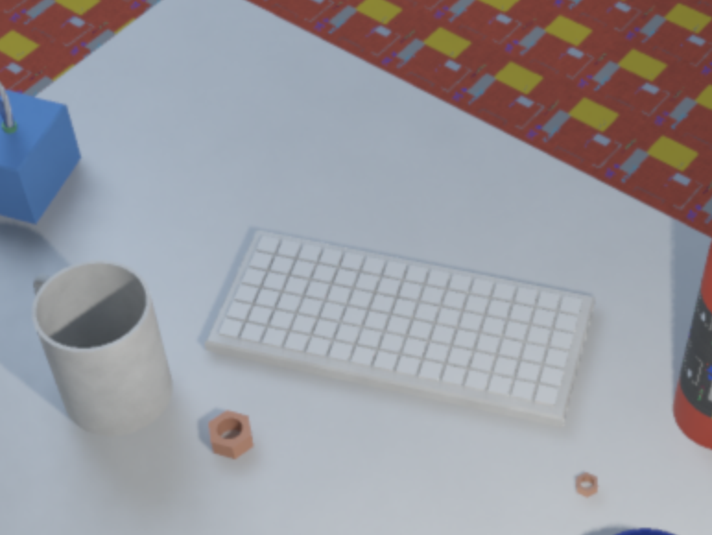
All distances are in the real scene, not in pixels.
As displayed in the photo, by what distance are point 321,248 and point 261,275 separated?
0.198 ft

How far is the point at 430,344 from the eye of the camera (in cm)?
114.8

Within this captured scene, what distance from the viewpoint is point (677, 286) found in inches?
47.16

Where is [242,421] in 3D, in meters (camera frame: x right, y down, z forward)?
(-0.089, 0.121, 1.106)

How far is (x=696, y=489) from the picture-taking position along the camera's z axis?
106.6 centimetres

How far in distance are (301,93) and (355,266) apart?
243mm

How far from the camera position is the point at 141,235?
1264 millimetres

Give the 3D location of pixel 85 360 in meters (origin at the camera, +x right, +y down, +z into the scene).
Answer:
(-0.200, 0.069, 1.048)

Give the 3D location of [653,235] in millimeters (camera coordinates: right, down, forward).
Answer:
(261, -28, 1237)

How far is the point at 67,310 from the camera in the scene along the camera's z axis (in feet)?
3.67

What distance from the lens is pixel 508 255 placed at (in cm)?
122.9

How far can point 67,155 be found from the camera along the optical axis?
1.30 m

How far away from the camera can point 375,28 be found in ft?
8.49

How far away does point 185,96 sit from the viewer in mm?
1379
